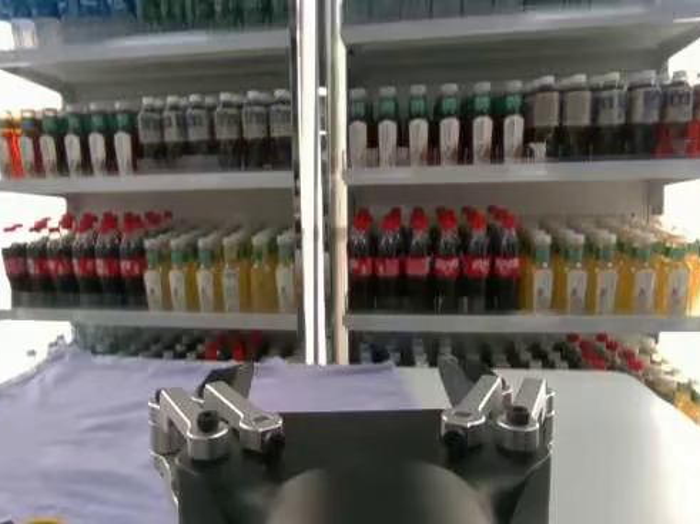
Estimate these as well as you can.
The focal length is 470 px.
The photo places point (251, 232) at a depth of 49.0 inches.
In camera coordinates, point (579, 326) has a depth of 42.7 inches.
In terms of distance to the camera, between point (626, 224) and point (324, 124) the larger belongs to point (626, 224).
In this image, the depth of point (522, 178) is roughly 43.0 inches.
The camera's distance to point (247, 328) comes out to 46.4 inches.
